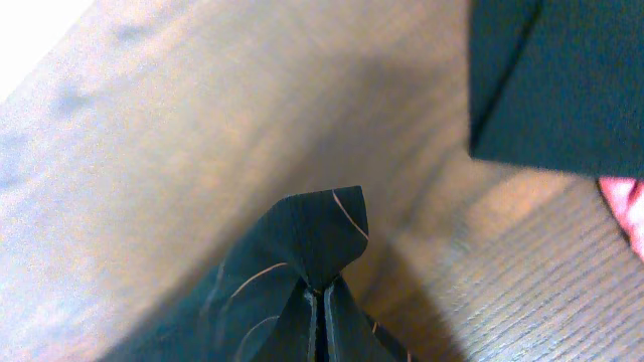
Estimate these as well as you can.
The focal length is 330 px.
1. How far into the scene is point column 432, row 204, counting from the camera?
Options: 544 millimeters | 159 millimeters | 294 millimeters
159 millimeters
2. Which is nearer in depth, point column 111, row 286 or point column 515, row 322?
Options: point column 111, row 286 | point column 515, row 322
point column 515, row 322
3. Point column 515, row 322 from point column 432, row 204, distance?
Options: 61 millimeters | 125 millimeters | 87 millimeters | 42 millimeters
61 millimeters
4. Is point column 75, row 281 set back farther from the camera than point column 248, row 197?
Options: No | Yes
Yes
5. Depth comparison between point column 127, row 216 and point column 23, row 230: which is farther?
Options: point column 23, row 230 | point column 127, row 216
point column 23, row 230
